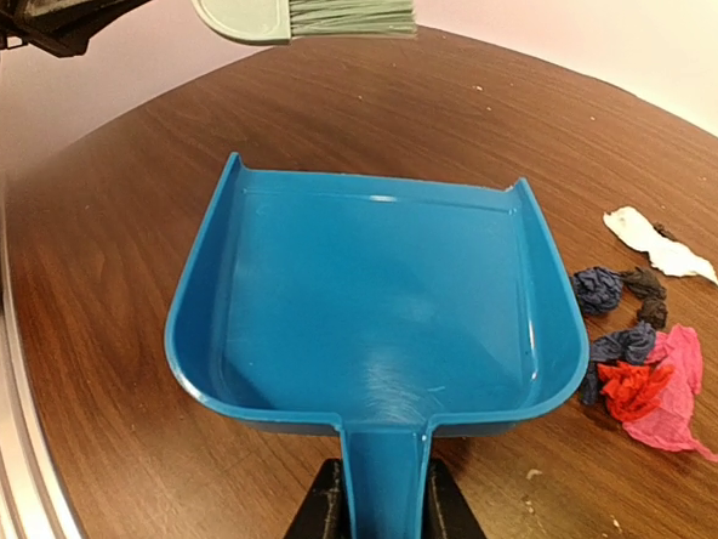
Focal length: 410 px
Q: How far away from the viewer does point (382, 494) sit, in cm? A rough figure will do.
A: 8 centimetres
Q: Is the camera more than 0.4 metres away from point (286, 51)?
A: yep
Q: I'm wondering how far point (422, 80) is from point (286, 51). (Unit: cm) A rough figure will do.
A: 25 centimetres
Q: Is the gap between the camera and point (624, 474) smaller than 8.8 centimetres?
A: nope
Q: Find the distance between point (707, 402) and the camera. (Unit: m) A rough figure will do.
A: 0.17 metres
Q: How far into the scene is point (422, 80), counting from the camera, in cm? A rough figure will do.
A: 46 centimetres
